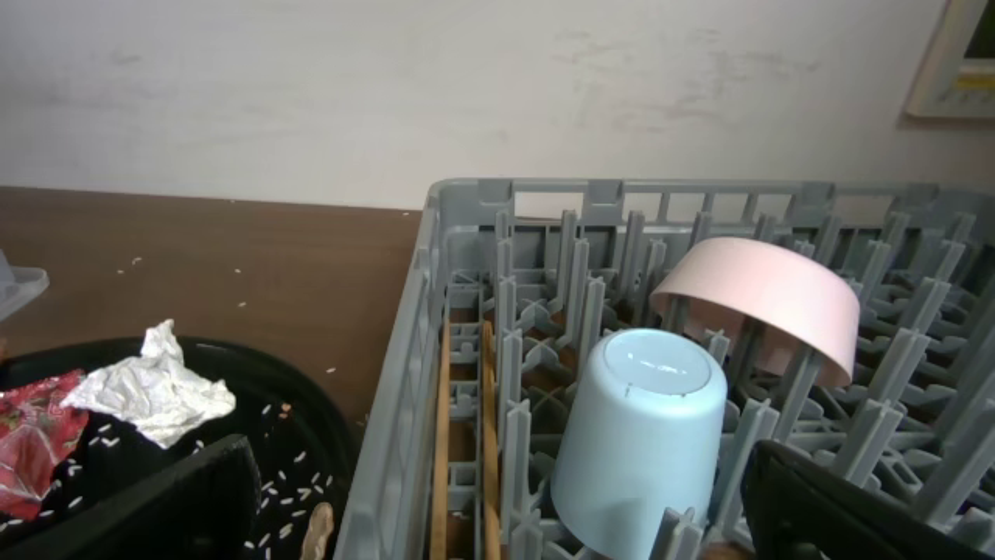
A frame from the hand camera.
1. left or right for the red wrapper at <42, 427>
left
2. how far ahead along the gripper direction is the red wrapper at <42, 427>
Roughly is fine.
approximately 7 in
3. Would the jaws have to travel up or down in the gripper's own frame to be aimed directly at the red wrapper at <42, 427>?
down
